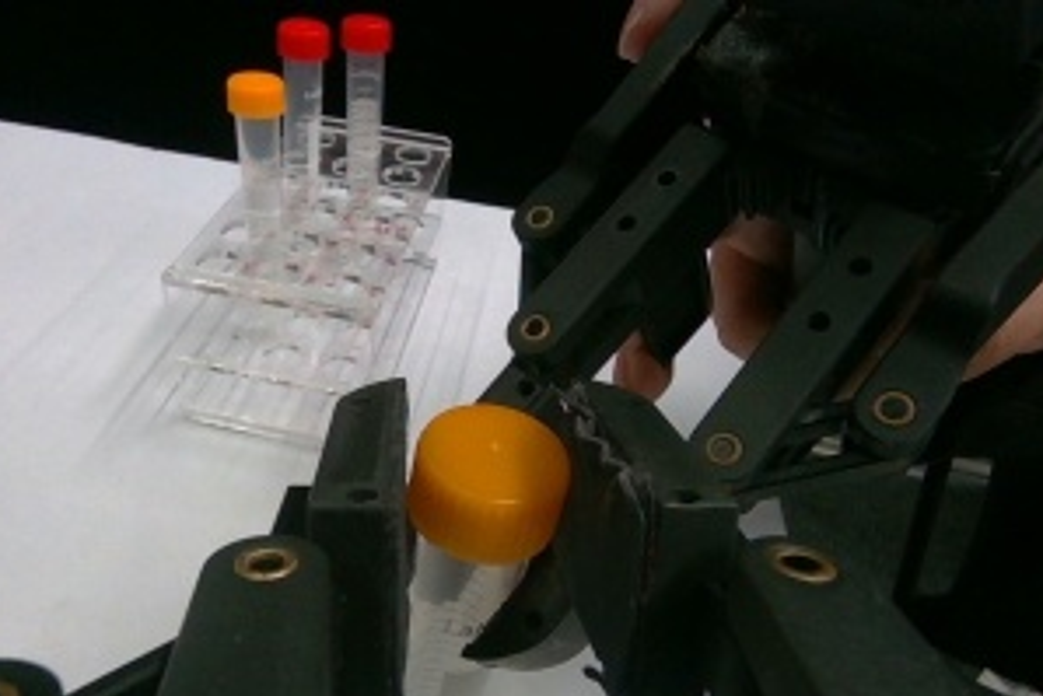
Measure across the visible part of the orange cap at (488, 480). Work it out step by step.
Physical size ≈ 2.0 cm
Endpoints: (469, 557), (506, 408)
Apparent size = √((506 - 469)² + (557 - 408)²) = 154 px
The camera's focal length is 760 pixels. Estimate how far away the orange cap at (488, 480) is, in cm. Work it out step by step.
Depth = focal length × physical size / apparent size = 760 × 2.0 / 154 = 9.9 cm
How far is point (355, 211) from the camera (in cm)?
32.5
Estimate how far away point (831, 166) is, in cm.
12.1
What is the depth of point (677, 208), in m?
0.129
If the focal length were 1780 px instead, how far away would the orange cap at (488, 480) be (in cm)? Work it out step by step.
Depth = focal length × physical size / apparent size = 1780 × 2.0 / 154 = 23.1 cm
